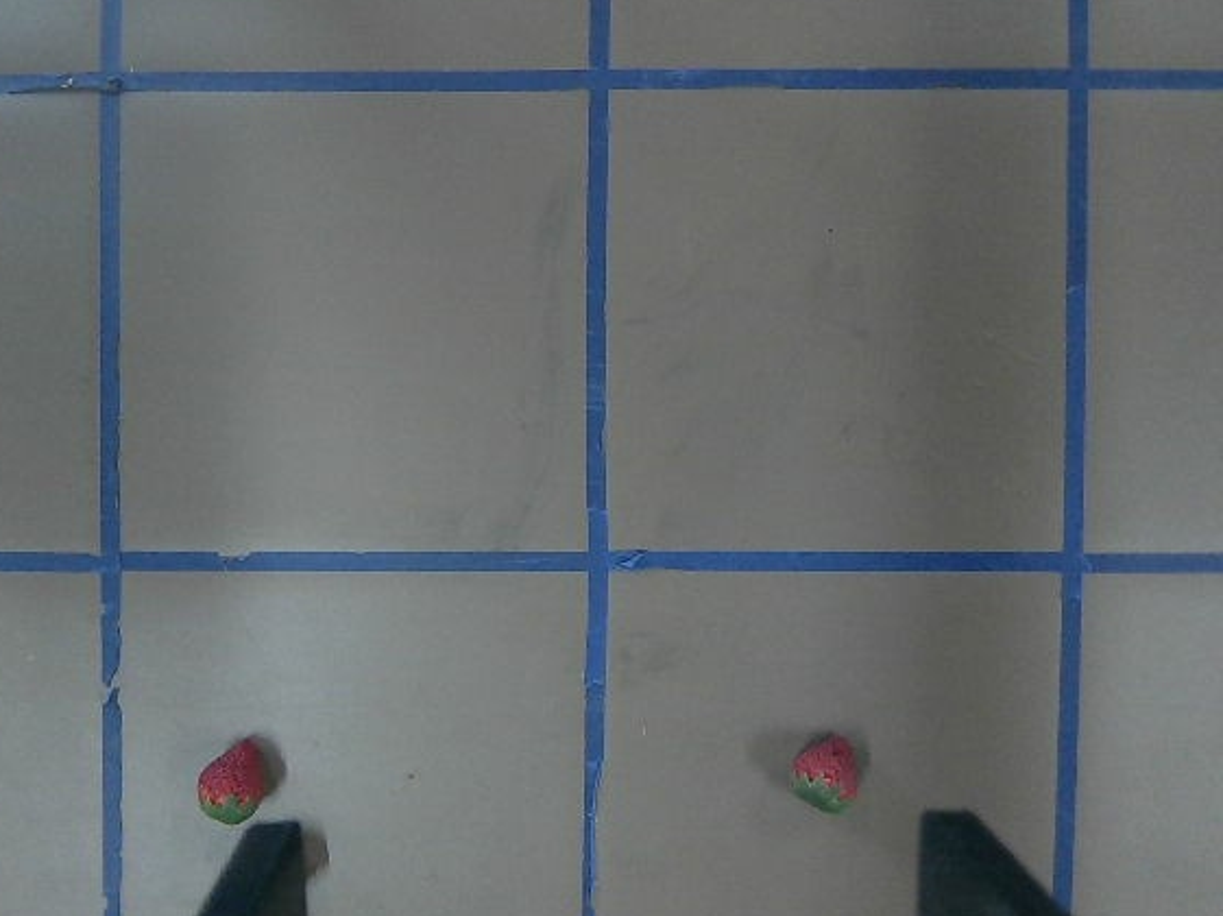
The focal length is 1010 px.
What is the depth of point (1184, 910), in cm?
50.1
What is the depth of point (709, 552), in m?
0.501
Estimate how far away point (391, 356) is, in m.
0.499
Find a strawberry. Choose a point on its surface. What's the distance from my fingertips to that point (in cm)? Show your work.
Where the fingertips would meet: at (605, 841), depth ≈ 16.0 cm
Strawberry: at (232, 784), depth ≈ 48.1 cm
Forward = object depth − fingertip depth = 48.1 − 16.0 = 32.1 cm
Right of the fingertips ≈ -15.3 cm
Down from the fingertips ≈ 8.8 cm
Distance = √(forward² + right² + down²) = √(32.1² + (-15.3)² + 8.8²) = 36.6 cm
